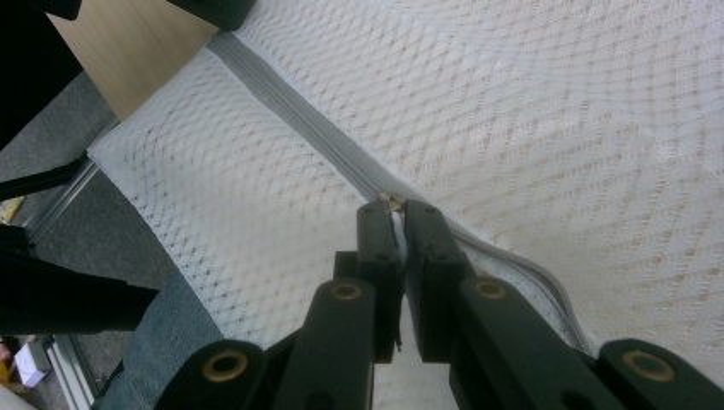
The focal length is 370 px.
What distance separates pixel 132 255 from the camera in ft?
3.298

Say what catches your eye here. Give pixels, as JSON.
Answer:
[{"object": "white mesh laundry bag", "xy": [555, 128]}]

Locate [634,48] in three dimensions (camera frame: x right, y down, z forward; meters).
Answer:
(0.100, -0.057, 0.135)

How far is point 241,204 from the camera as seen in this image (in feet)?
0.570

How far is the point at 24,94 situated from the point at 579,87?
1334 mm

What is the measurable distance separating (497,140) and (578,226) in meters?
0.042

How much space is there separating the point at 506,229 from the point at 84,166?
1342mm

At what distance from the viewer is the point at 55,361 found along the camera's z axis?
1.058 meters

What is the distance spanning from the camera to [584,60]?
0.458ft

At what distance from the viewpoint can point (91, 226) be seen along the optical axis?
1080 mm

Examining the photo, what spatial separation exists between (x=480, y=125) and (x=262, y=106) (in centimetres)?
10.3

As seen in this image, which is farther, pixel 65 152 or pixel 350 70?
pixel 65 152

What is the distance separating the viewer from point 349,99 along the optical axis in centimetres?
16.9

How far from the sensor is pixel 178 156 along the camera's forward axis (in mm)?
185

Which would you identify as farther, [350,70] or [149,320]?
[149,320]

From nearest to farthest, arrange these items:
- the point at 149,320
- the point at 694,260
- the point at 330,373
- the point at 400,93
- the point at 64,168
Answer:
1. the point at 330,373
2. the point at 694,260
3. the point at 400,93
4. the point at 149,320
5. the point at 64,168

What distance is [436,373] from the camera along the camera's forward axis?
0.122 m

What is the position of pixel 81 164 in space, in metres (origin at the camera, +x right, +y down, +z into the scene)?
(-0.860, -0.123, 1.131)
